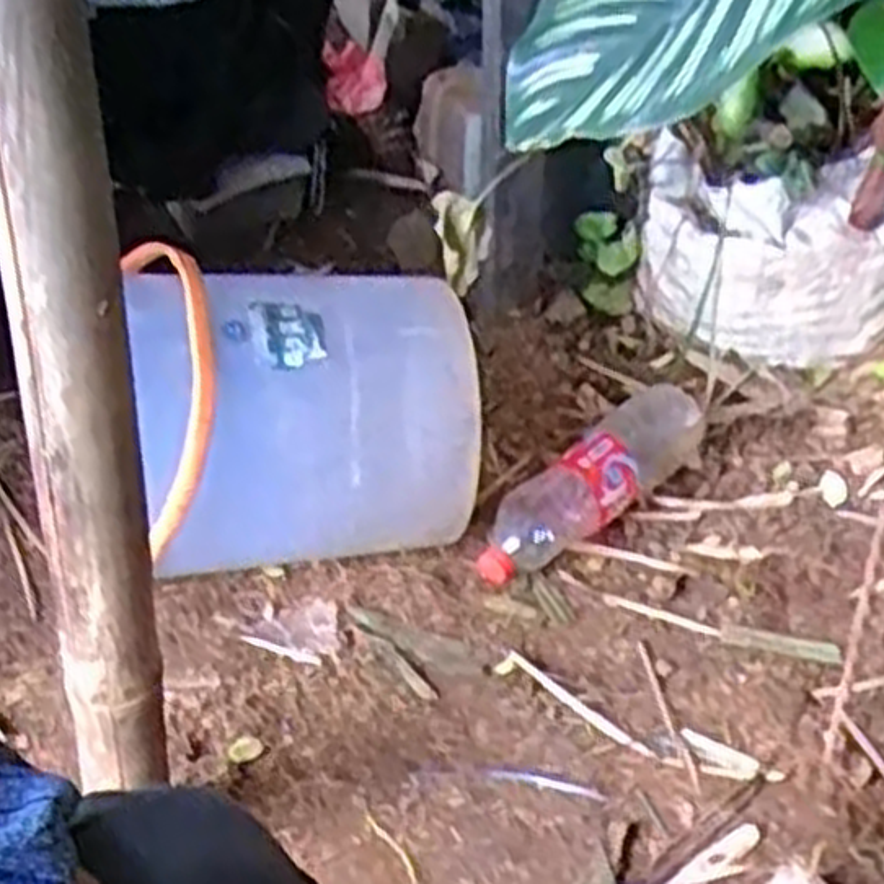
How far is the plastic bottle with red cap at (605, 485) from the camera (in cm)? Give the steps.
Edges: (476, 571), (697, 401)
Physical size ≈ 28.5 cm
Size in the image = √((697 - 476)² + (571 - 401)²) = 279 px
Focal length ≈ 1240 px
Distance = focal length × physical size / size in the image = 1240 × 28.5 / 279 = 126.7 cm
